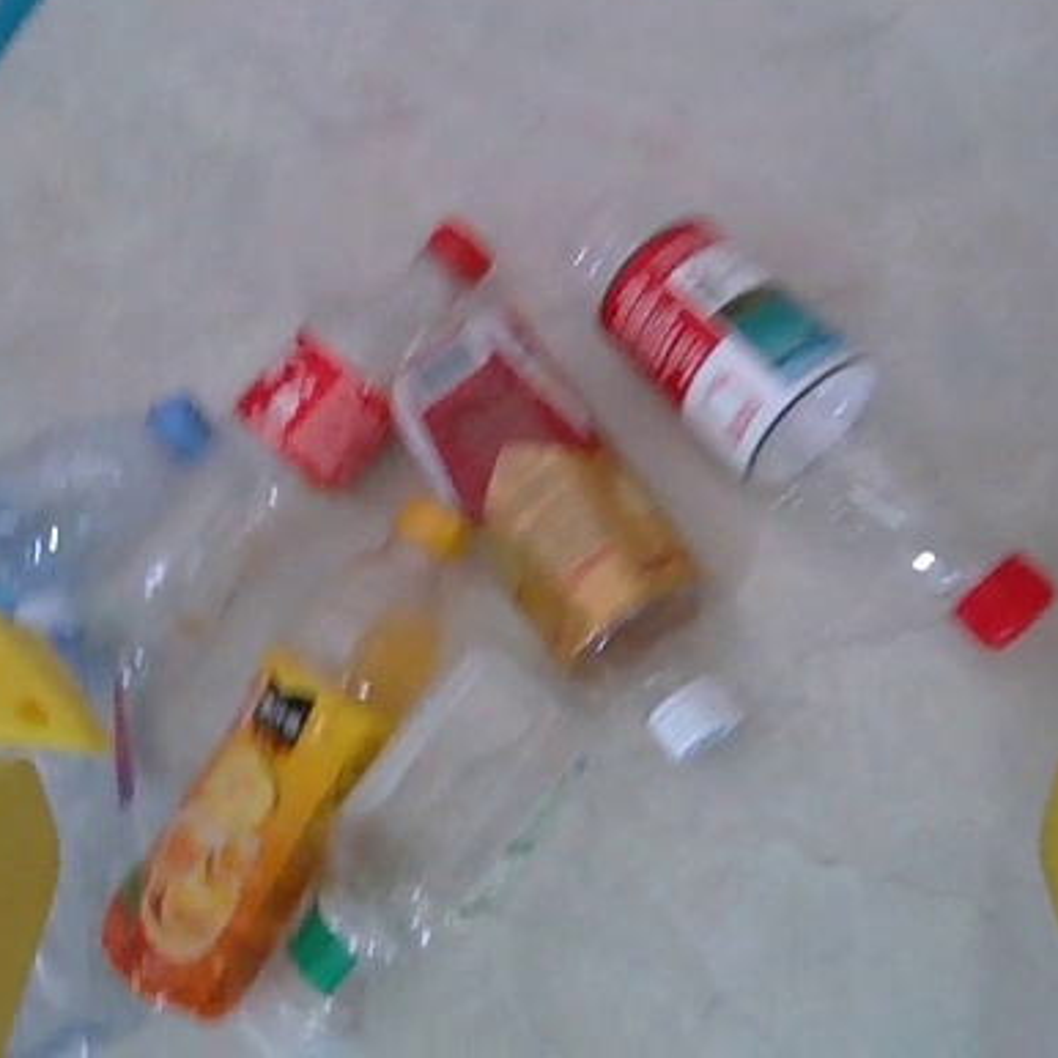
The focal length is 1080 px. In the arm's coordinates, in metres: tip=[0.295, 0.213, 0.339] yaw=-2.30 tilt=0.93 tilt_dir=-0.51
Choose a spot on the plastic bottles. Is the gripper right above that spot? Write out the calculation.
Plastic bottles: pixel (568, 513)
Going straight down, the gripper lands at: (803, 888)
Offset right in the image ≈ -0.064 m
Offset up in the image ≈ 0.123 m
Image right, in the arm's axes = (cos(yaw), sin(yaw)) = (cos(-2.30), sin(-2.30)) = (-0.666, -0.746)
Image up, in the arm's axes = (-sin(yaw), cos(yaw)) = (0.746, -0.666)
Move = offset right × image right + offset up × image up = -0.064 × (-0.666, -0.746) + 0.123 × (0.746, -0.666) = (0.134, -0.034) m
Goal = tip + move = (0.295, 0.213) + (0.134, -0.034) = (0.429, 0.179) m
Distance to move = √(0.134² + (-0.034)²) = 0.138 m
Lined up (within 0.02 m)? 0.138 ≥ 0.02, so no
